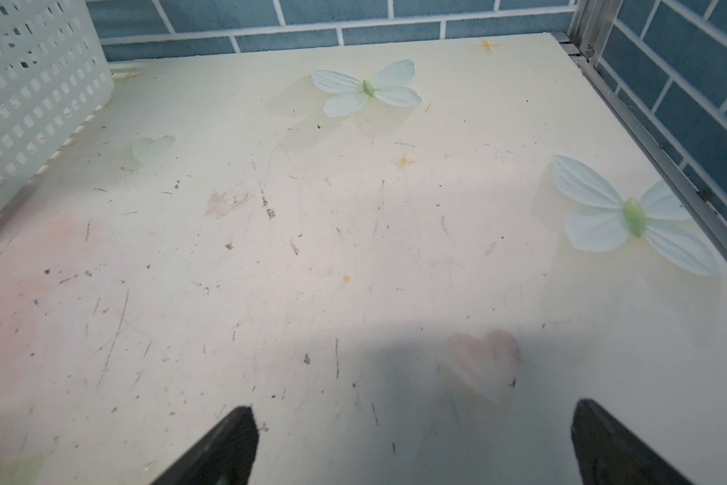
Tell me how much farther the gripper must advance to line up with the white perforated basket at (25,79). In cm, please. The white perforated basket at (25,79) is 18.7cm ahead.
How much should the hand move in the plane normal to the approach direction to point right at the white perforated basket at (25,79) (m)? You'd move 0.262m left and 0.076m up.
